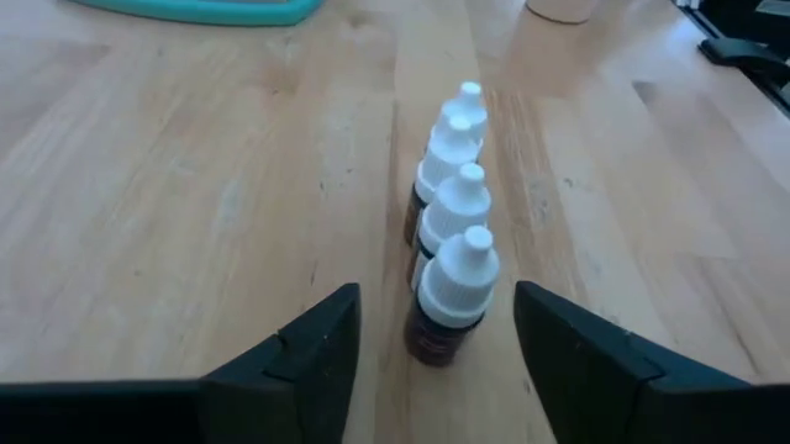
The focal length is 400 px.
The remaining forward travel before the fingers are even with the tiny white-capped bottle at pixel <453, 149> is two centimetres.
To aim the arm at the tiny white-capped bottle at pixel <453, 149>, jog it one centimetre right and four centimetres up.
